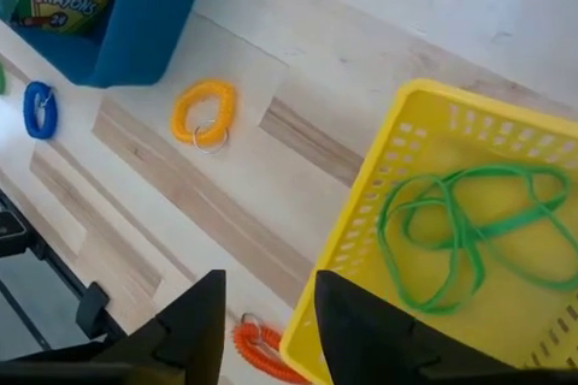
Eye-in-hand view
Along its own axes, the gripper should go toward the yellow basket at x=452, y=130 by 0.097 m to the right and 0.029 m up.
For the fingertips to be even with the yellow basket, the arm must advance 0.100 m.
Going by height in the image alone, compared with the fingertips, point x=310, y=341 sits lower.
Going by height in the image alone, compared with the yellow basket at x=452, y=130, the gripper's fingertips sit lower.
